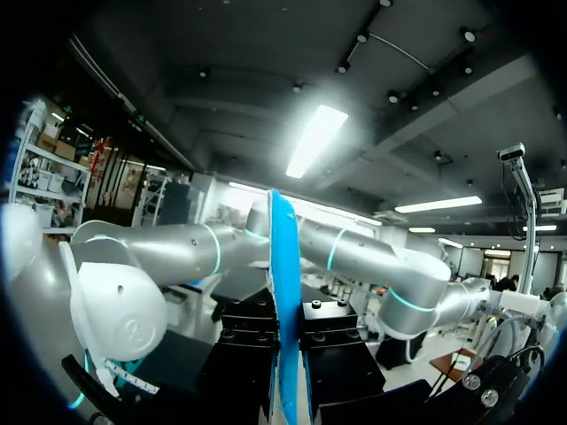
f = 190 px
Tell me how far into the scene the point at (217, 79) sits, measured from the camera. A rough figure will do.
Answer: 7 feet
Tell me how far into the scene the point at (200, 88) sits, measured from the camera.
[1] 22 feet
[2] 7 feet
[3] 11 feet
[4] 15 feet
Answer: [2]
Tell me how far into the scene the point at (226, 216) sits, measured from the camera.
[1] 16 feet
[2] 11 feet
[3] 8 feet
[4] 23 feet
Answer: [1]
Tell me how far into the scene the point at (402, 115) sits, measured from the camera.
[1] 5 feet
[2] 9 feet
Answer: [1]
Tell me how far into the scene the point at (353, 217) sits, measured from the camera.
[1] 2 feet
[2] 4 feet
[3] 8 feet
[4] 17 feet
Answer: [4]
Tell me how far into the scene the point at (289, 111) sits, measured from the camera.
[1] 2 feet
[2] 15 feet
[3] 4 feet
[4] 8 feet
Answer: [4]
